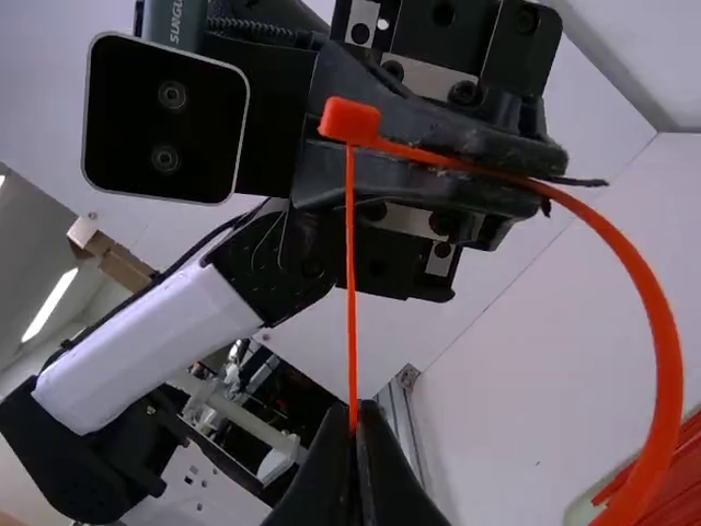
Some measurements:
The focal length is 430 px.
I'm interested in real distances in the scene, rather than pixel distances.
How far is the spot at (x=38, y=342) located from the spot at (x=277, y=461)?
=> 449.9 cm
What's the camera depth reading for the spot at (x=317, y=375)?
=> 89.3 cm
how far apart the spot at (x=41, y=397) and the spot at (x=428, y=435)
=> 59.0 cm
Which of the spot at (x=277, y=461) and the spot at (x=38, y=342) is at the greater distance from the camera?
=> the spot at (x=38, y=342)
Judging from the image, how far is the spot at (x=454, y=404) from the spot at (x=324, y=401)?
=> 129.3 cm
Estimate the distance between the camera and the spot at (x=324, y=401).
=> 193.2 cm
